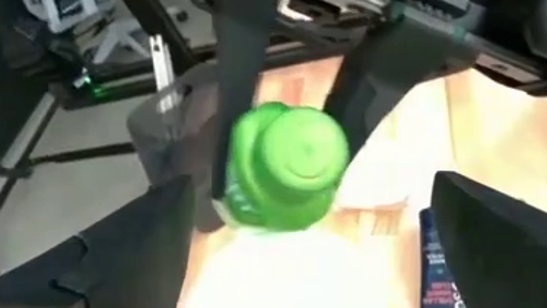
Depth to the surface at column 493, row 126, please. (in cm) 50.1
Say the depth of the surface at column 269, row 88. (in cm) 68.3
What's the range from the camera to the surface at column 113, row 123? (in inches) 92.0
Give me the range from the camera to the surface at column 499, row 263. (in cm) 8.3
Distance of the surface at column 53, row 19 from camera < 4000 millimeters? yes
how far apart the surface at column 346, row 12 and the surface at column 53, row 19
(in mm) 2377
